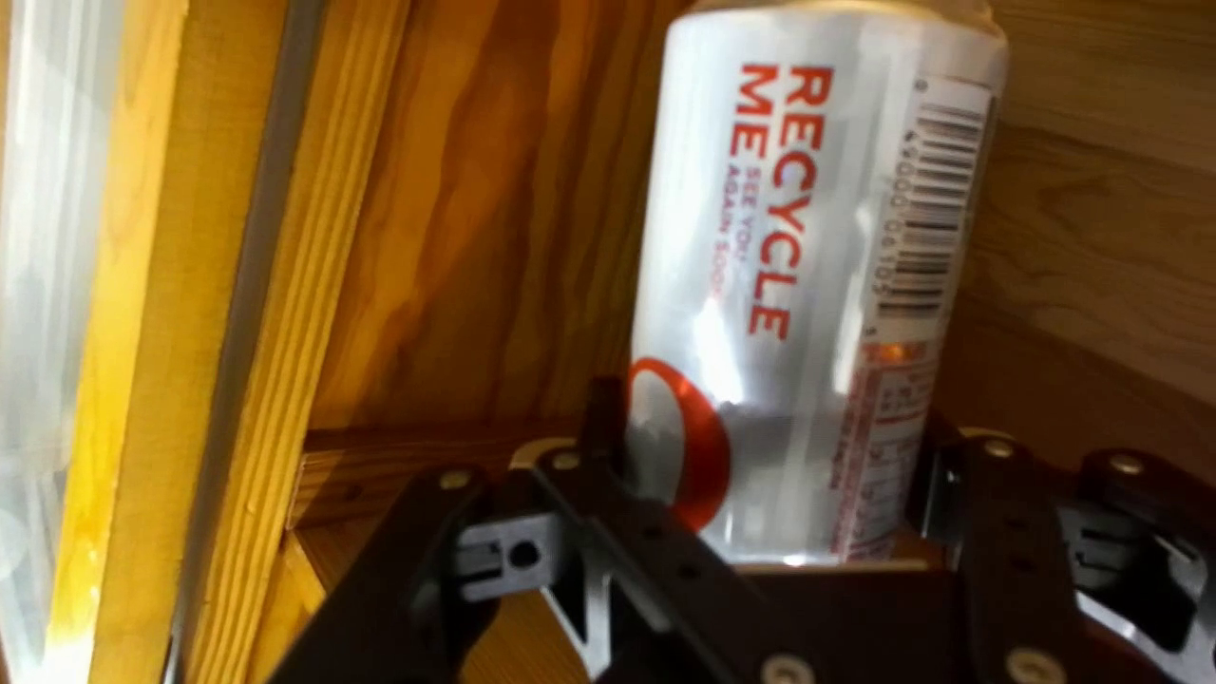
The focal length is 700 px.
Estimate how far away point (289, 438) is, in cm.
29.3
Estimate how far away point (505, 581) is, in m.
0.118
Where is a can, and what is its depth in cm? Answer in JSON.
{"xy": [829, 96], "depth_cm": 10.6}
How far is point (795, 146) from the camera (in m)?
0.109
